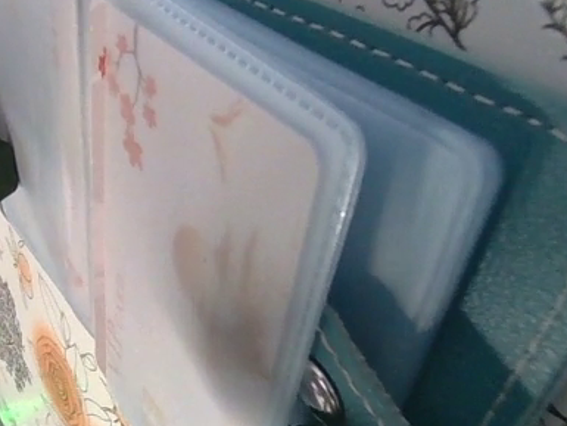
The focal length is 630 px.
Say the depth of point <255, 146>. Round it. 3 in
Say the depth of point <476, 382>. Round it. 3 in
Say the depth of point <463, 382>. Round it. 3 in
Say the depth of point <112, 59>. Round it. 4 in
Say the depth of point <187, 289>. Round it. 4 in
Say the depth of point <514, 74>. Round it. 3 in
